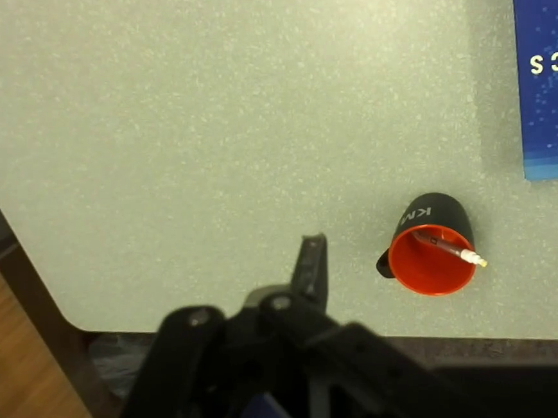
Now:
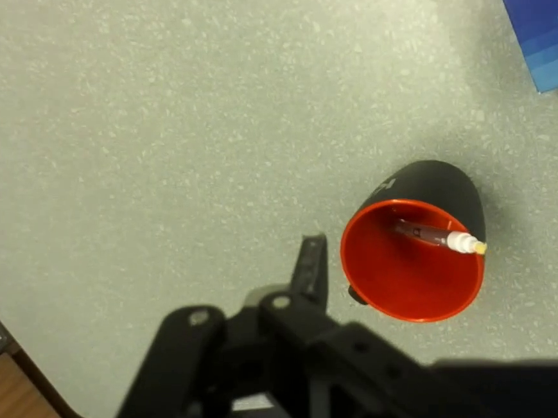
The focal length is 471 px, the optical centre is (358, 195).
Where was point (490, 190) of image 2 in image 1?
[474, 219]
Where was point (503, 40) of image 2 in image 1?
[509, 138]
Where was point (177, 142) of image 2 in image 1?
[260, 138]
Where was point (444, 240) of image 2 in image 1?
[457, 252]
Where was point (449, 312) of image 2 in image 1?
[449, 290]
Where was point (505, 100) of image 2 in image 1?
[499, 171]
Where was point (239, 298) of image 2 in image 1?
[268, 254]
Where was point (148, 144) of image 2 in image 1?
[234, 133]
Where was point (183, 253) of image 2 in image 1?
[232, 214]
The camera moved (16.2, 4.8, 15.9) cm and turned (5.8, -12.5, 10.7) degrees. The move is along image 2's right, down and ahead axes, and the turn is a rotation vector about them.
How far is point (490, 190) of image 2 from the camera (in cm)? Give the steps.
Match in image 1: (474, 219)
Lens distortion: small
With the camera's turn undone = (474, 219) rotated by (-5.8, 12.5, -10.7) degrees = (600, 237)
Parallax in x = 600 - 490 = 110 px
Pixels from centre = 600 - 358 = 242 px
Depth = (focal length * move right - pixels from centre * move ahead) / parallax = (471 * 16.2 - 242 * 15.9) / 110 = (7630.2 - 3847.8) / 110 = 3782.4 / 110 = 34.4 cm
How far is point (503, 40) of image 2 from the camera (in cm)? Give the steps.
Match in image 1: (509, 138)
Lens distortion: small
With the camera's turn undone = (509, 138) rotated by (-5.8, 12.5, -10.7) degrees = (619, 143)
Parallax in x = 619 - 503 = 116 px
Pixels from centre = 619 - 358 = 261 px
Depth = (focal length * move right - pixels from centre * move ahead) / parallax = (471 * 16.2 - 261 * 15.9) / 116 = (7630.2 - 4149.9) / 116 = 3480.3 / 116 = 30.0 cm
